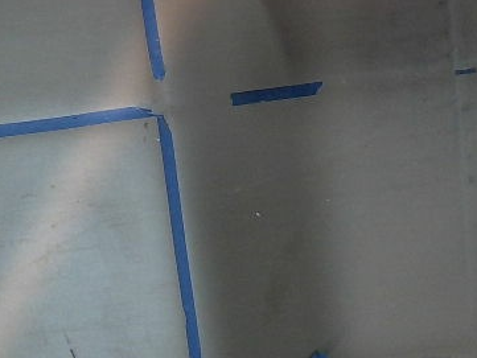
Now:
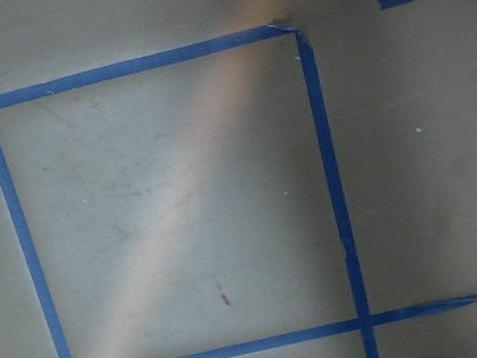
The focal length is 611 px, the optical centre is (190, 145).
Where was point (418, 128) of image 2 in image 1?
[257, 213]
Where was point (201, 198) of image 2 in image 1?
[59, 256]
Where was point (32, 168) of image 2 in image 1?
out of view
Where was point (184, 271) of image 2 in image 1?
[37, 323]
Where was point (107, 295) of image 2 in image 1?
out of view
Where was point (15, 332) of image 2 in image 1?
out of view
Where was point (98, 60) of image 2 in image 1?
out of view
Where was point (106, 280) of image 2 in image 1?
out of view
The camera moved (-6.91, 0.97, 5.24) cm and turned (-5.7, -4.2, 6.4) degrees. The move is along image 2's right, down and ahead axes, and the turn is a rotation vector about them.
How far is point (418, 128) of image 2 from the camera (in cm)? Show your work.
Same point in image 1: (257, 213)
Lens distortion: small
Without the rotation = (257, 213) rotated by (5.7, 4.2, -6.4) degrees = (306, 142)
Shift in x = 306 - 418 = -112 px
Pixels from centre = 306 - 190 = 116 px
Depth = (focal length · move right - pixels from centre · move ahead) / shift = (611 · (-6.91) - 116 · 5.24) / (-112) = (-4222.01 - 607.84) / (-112) = -4829.85 / (-112) = 43.1 cm
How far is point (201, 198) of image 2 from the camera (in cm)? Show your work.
Same point in image 1: (59, 256)
Lens distortion: small
Without the rotation = (59, 256) rotated by (5.7, 4.2, -6.4) degrees = (116, 204)
Shift in x = 116 - 201 = -85 px
Pixels from centre = 116 - 190 = -74 px
Depth = (focal length · move right - pixels from centre · move ahead) / shift = (611 · (-6.91) - (-74) · 5.24) / (-85) = (-4222.01 - (-387.76)) / (-85) = -3834.25 / (-85) = 45.1 cm
